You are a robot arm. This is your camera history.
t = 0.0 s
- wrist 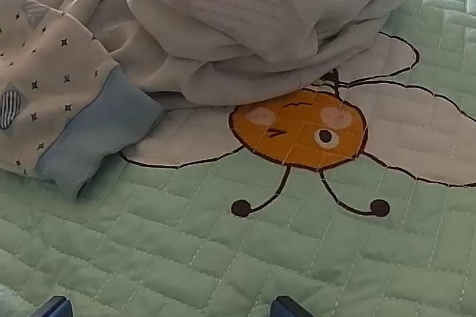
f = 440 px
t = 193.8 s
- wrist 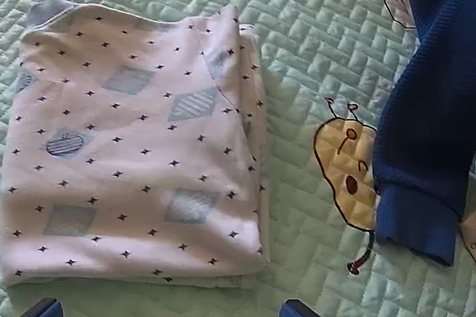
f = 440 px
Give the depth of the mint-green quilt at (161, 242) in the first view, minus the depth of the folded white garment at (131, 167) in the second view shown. -8.7 centimetres
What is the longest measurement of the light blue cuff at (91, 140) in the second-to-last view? 6.7 centimetres
